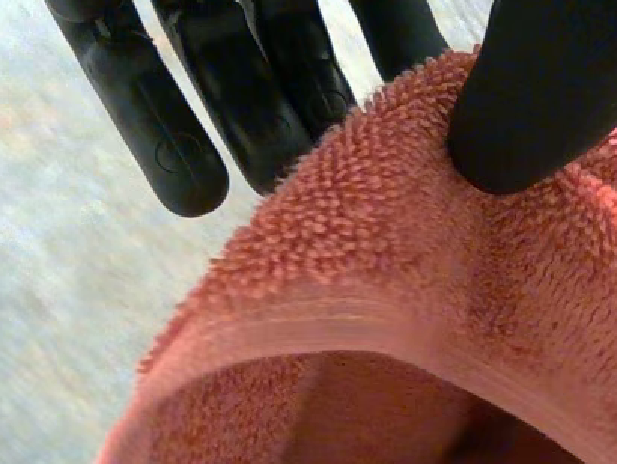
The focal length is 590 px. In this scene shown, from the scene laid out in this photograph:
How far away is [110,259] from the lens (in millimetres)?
483

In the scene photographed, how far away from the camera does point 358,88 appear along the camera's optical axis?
516 mm

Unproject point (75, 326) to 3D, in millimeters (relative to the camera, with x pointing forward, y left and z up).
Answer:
(478, 181, -73)

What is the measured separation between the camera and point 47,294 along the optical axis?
47.6cm

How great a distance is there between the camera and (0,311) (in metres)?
0.471

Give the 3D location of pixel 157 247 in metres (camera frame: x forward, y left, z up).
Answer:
(0.488, 0.121, -0.012)

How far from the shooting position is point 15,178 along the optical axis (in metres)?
0.475

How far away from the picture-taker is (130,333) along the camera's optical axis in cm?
48.3

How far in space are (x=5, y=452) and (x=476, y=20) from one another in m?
0.536

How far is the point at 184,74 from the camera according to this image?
0.491 metres

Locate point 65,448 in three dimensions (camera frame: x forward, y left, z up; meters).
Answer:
(0.475, 0.187, -0.166)

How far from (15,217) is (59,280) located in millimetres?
60

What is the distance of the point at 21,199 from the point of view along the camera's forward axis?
0.475 m

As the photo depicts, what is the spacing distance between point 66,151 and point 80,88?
5.3 cm

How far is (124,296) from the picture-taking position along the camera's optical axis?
1.586 ft
